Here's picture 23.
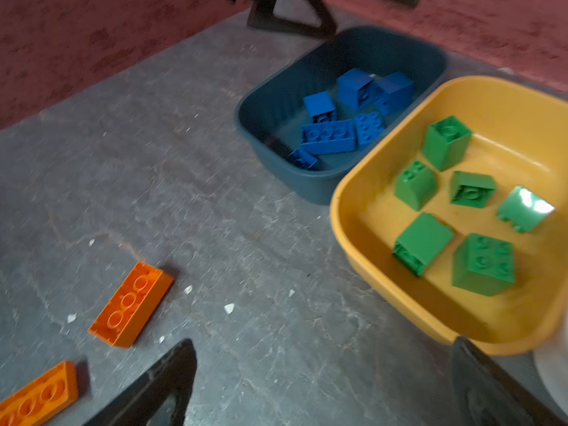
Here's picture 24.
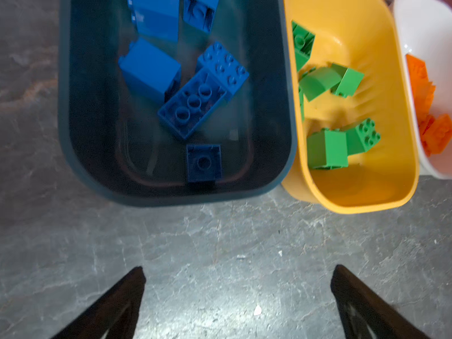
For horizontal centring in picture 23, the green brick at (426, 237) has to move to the left.
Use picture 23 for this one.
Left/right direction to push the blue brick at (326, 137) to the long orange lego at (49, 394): left.
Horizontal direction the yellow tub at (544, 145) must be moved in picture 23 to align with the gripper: left.
